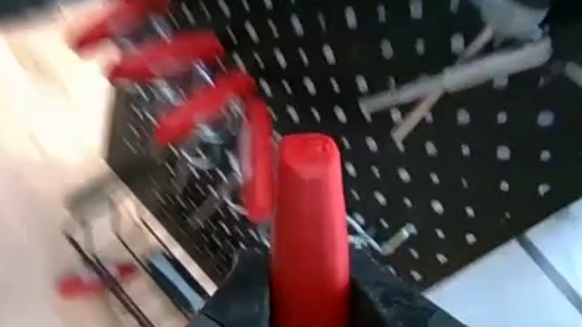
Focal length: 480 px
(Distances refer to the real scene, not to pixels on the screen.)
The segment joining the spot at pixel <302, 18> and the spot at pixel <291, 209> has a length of 20.8 cm.
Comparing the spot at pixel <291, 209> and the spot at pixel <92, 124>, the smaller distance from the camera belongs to the spot at pixel <291, 209>.
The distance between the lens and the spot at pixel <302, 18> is 27.4 cm.
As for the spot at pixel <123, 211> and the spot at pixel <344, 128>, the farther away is the spot at pixel <123, 211>.
